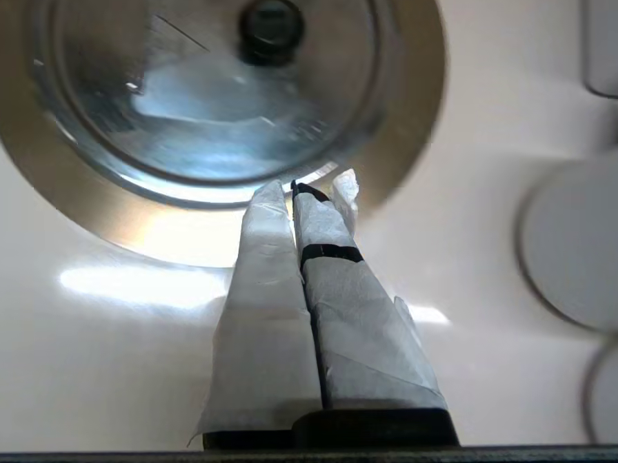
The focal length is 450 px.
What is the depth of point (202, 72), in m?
0.289
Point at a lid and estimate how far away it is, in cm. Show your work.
Pixel: (210, 69)
Edge pixels: (39, 85), (383, 85)
Apparent size = 383 - 39 = 344 px
Physical size ≈ 22.1 cm
Depth = focal length · physical size / apparent size = 450 · 22.1 / 344 = 28.9 cm
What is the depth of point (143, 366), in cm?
25.3
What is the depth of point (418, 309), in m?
0.277
